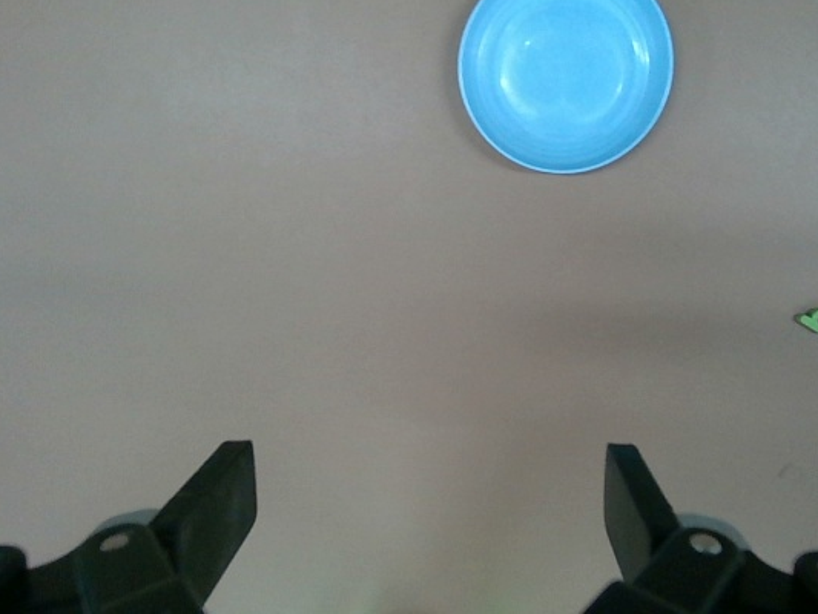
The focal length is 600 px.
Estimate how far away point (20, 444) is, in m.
0.663
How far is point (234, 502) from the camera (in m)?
0.138
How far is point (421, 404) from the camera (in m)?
0.638
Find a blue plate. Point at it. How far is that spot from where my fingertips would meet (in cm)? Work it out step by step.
Where the fingertips would meet: pixel (429, 477), depth ≈ 16.4 cm
Blue plate: pixel (565, 54), depth ≈ 57.3 cm
Ahead = object depth - fingertip depth = 57.3 - 16.4 = 40.9 cm
Right of the fingertips ≈ 10.6 cm
Down from the fingertips ≈ -25.3 cm
Straight-line distance = √(ahead² + right² + down²) = √(40.9² + 10.6² + (-25.3)²) = 49.2 cm
